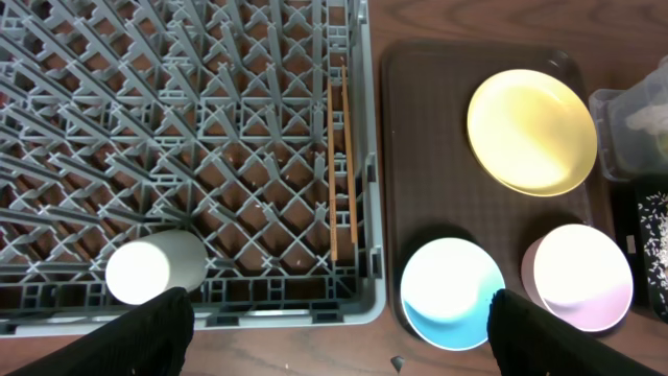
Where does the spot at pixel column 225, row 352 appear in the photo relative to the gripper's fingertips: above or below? Below
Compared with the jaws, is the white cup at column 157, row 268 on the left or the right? Left
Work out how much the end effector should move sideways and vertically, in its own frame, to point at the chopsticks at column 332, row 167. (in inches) 0.2 inches to the left; 3.7 inches down
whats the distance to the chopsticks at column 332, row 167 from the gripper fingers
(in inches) Approximately 13.3 inches
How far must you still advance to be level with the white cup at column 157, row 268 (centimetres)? Approximately 17.1 centimetres
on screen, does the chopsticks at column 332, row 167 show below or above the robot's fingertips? Above
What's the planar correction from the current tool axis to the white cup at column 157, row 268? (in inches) 6.4 inches to the left; 5.0 inches down
